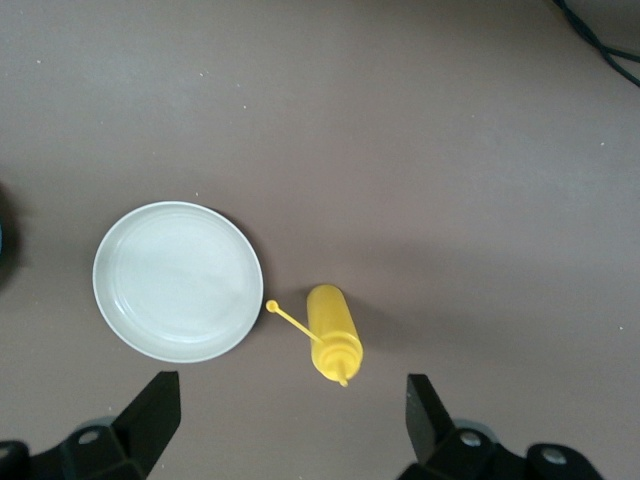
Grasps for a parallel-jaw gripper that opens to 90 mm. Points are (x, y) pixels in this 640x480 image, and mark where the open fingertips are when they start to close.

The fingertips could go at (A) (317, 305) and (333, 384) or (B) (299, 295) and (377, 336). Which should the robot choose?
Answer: A

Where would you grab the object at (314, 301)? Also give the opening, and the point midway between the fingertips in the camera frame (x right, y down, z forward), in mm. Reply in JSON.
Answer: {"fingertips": [[286, 311], [364, 357]], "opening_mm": 89, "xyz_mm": [4, 89, 370]}

